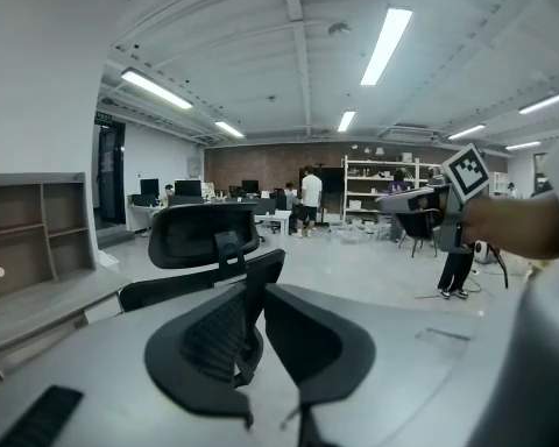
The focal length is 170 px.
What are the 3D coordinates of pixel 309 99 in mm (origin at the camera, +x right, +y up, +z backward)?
(600, 2172, -2682)

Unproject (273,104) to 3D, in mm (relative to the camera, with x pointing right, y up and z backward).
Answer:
(-65, 2487, -3180)

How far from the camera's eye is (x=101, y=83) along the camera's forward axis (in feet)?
4.051

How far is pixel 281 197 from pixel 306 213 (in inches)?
30.85

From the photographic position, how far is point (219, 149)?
5.148m

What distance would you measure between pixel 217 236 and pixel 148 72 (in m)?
2.869

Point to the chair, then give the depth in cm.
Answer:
[203, 235], 45.1 cm

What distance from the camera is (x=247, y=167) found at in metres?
5.158

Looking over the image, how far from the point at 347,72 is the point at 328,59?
43.6 centimetres

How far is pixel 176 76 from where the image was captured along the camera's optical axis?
5.992 ft

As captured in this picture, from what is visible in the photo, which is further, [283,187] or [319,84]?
[283,187]

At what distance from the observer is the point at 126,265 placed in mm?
2146

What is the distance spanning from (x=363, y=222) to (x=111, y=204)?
665.2cm

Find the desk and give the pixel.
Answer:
(20, 310)

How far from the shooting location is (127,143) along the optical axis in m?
2.968

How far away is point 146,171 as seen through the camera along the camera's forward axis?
3.641m

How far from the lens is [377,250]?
11.095 ft

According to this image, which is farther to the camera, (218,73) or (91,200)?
(218,73)

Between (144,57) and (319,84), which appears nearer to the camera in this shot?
(144,57)
